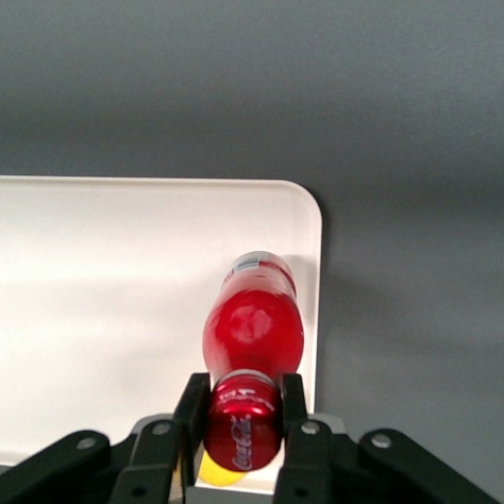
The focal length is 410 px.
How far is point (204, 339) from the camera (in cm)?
18.2
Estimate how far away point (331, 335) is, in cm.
34.3
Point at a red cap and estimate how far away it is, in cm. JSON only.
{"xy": [244, 435], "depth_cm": 12.2}
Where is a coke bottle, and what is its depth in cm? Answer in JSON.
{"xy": [253, 335], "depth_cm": 16.5}
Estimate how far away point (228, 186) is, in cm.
34.3
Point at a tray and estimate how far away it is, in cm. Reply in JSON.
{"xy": [71, 289], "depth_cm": 36.2}
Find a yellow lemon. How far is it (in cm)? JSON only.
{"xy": [220, 477], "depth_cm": 30.6}
